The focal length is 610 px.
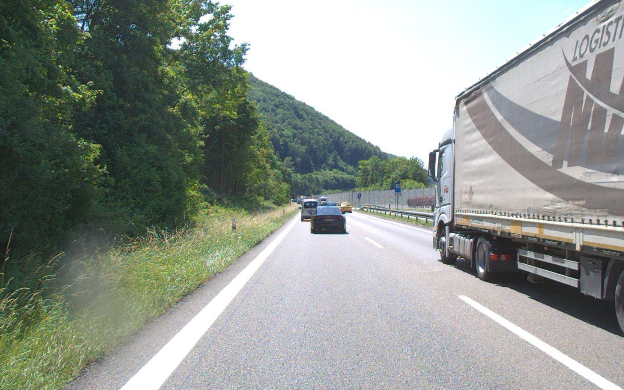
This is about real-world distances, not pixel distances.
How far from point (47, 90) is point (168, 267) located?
4.97 metres

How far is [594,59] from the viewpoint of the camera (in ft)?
25.3

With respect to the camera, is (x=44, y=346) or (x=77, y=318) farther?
(x=77, y=318)

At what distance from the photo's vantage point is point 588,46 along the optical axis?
7.75 m

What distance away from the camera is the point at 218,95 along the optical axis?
6969cm

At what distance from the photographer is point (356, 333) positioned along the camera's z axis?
7279mm

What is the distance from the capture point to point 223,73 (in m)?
66.9

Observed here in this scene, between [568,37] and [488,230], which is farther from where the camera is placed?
[488,230]

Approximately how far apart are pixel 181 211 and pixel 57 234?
40.7 ft

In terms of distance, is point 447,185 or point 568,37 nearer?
point 568,37

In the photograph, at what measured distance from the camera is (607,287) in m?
7.40

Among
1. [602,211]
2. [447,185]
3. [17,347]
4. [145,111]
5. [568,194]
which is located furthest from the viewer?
[145,111]

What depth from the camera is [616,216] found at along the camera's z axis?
710 centimetres

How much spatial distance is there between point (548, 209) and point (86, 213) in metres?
11.4

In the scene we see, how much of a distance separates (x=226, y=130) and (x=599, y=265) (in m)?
69.9

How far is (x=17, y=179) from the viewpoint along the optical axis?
427 inches

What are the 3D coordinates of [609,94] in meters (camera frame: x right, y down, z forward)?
(3.63, -1.17, 7.34)

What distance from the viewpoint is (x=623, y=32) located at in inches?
275

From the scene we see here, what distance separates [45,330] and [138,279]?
289 centimetres

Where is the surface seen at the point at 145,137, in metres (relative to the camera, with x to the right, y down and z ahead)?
(-6.09, -2.01, 22.36)

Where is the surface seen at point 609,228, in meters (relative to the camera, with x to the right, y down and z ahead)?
(3.60, 0.39, 7.28)

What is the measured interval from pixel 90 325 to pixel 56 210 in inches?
335

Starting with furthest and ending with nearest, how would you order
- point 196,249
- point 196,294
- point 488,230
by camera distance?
point 196,249 → point 488,230 → point 196,294
